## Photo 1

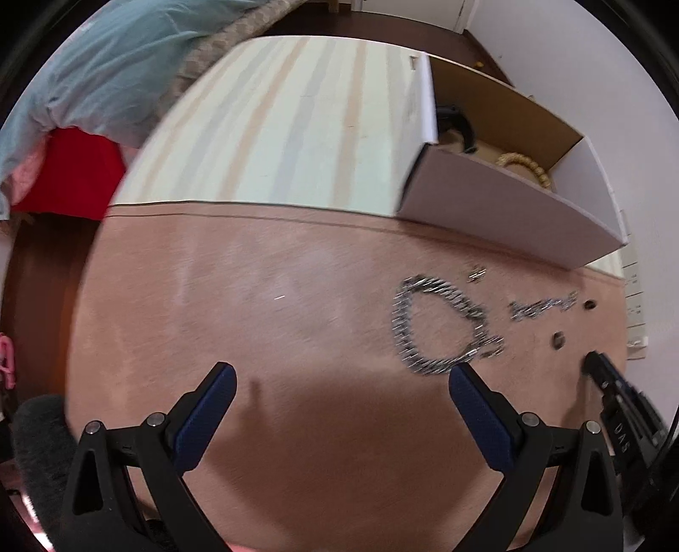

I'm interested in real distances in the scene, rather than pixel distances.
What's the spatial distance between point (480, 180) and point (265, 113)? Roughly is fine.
0.19 meters.
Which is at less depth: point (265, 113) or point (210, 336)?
Point (210, 336).
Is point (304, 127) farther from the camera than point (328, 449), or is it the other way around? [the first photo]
Point (304, 127).
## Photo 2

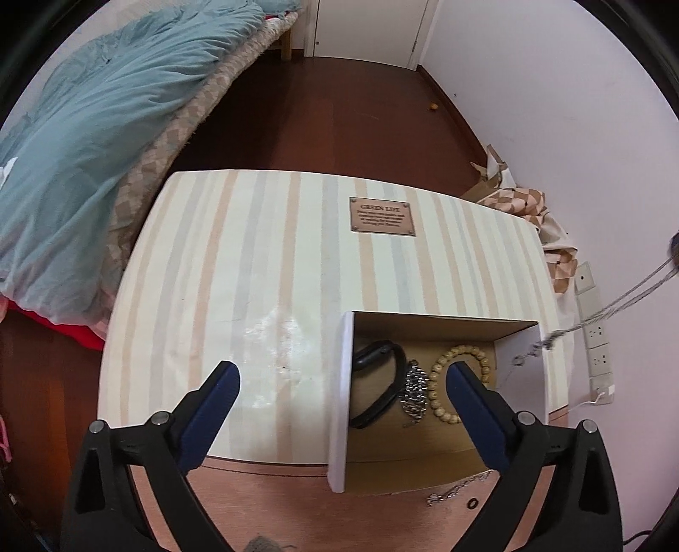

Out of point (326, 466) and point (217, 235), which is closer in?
Point (326, 466).
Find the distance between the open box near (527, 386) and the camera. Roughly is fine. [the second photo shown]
0.18 meters.
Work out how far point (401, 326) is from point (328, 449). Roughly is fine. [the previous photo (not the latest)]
0.08 meters.
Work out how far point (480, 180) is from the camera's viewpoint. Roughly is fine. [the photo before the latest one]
0.11 meters.
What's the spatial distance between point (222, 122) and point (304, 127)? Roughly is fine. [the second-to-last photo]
0.08 meters.
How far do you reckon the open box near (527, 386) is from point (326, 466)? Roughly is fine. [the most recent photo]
0.19 meters.
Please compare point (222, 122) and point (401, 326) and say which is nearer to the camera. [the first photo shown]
Point (401, 326).
